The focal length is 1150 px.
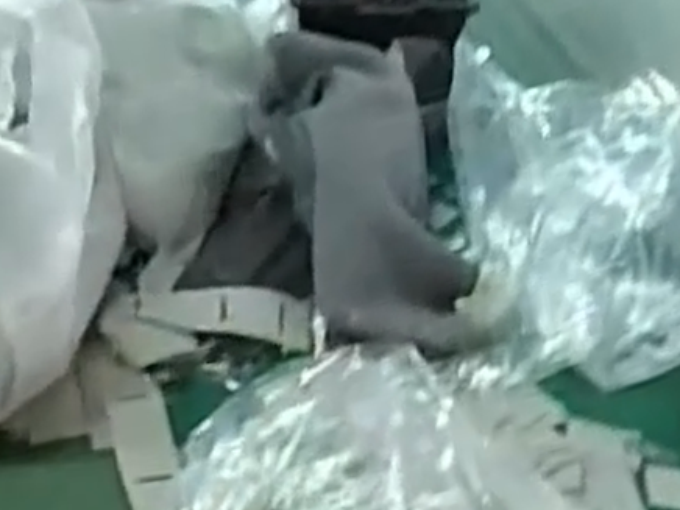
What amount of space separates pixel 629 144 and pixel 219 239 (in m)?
0.217

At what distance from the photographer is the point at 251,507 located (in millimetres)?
456

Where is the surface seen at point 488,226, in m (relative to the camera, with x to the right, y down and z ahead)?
(0.078, -0.015, 0.614)

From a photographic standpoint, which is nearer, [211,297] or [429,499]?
[429,499]

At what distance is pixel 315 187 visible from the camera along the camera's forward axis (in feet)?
1.856

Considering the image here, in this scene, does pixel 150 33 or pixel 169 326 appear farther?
pixel 150 33

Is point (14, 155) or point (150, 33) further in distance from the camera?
point (150, 33)

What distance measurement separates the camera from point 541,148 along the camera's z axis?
62.5 centimetres

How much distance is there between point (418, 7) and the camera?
702mm

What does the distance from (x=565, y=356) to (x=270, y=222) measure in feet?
0.521

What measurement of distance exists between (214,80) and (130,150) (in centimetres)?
6.0

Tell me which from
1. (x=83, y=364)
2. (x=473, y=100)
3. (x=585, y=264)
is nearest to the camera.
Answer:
(x=83, y=364)

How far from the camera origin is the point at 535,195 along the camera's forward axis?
1.987ft

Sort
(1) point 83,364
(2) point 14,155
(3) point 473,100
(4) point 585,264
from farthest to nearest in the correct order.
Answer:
(3) point 473,100 > (4) point 585,264 > (1) point 83,364 > (2) point 14,155

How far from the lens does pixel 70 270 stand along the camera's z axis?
0.454m

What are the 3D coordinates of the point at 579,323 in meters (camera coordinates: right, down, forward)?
(0.109, 0.031, 0.537)

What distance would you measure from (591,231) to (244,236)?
172 millimetres

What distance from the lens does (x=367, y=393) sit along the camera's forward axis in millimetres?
487

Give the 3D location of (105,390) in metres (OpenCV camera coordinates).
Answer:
(-0.101, 0.059, 0.494)

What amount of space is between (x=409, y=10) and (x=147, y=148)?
0.220 meters

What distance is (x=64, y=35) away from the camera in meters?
0.479

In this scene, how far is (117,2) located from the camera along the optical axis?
0.595 m

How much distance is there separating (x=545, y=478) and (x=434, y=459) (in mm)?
63
